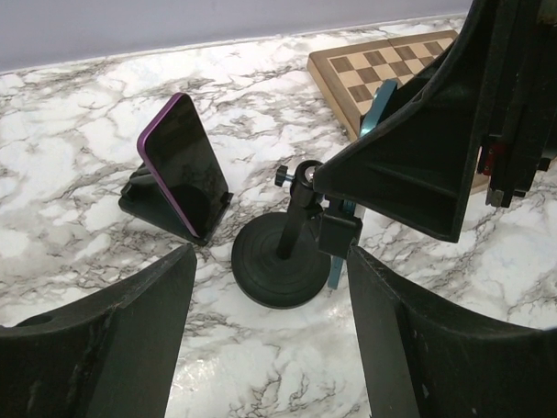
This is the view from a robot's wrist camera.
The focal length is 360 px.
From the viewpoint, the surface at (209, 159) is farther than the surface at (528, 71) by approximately 242mm.
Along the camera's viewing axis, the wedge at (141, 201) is 414mm out.
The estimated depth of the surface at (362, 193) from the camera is 188mm.
